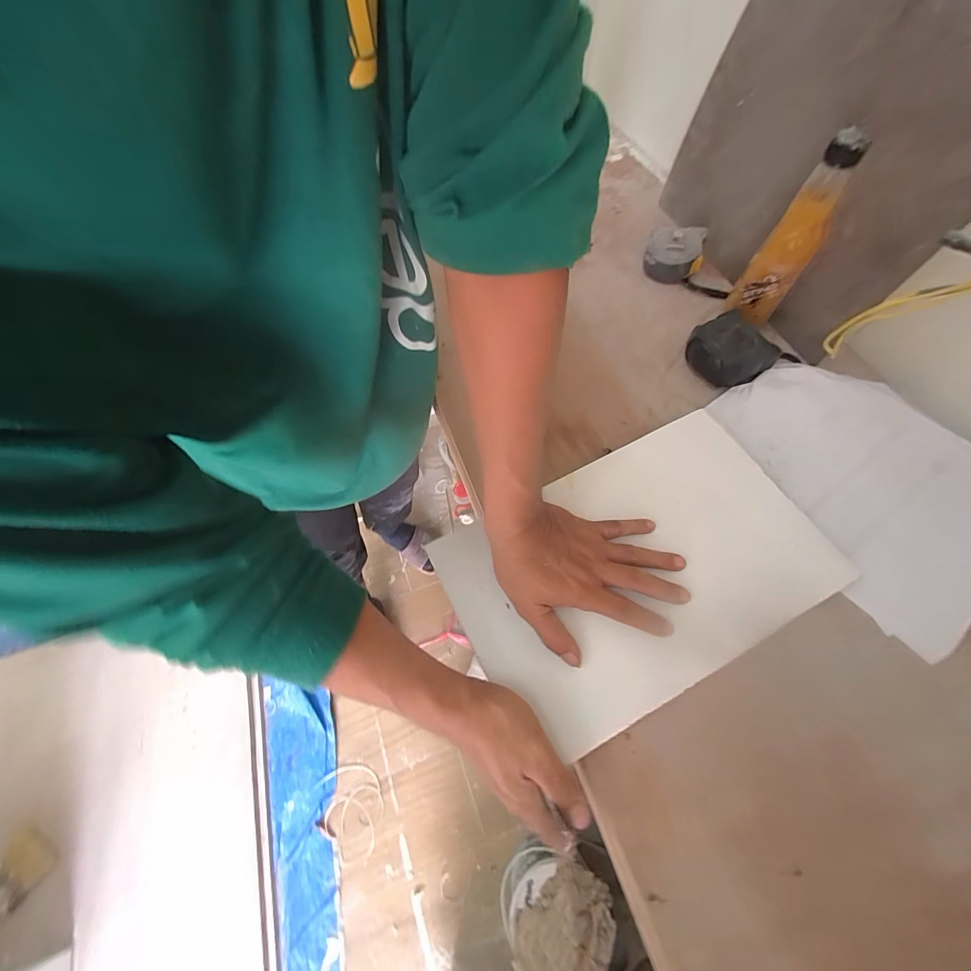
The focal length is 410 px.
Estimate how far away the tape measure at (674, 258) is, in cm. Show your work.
Opposite edges: (643, 255), (701, 255)
Actual size ≈ 8.0 cm
Apparent size = 701 − 643 = 58 px
Depth = focal length × actual size ÷ apparent size = 410 × 8.0 ÷ 58 = 56.6 cm
